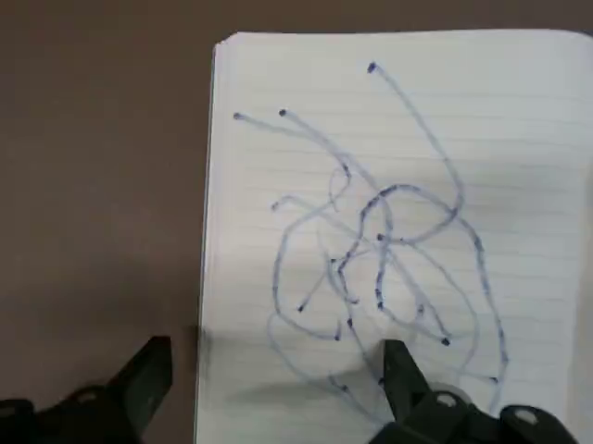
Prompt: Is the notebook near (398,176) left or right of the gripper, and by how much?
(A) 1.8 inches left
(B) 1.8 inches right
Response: (B)

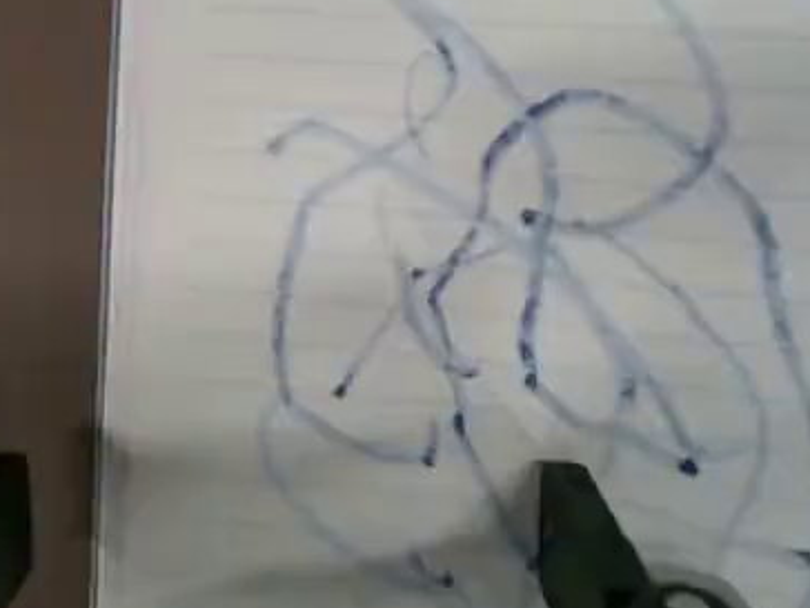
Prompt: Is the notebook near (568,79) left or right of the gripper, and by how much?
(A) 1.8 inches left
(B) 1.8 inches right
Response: (B)

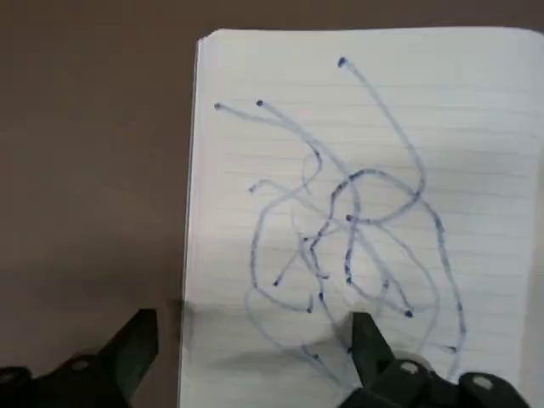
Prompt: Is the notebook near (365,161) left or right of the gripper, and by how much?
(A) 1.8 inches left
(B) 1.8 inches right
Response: (B)

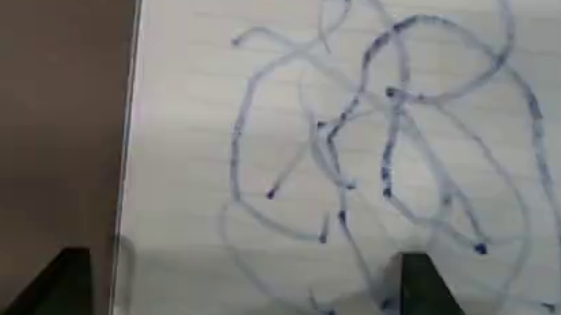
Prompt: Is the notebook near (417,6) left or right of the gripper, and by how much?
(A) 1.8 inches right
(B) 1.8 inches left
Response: (A)

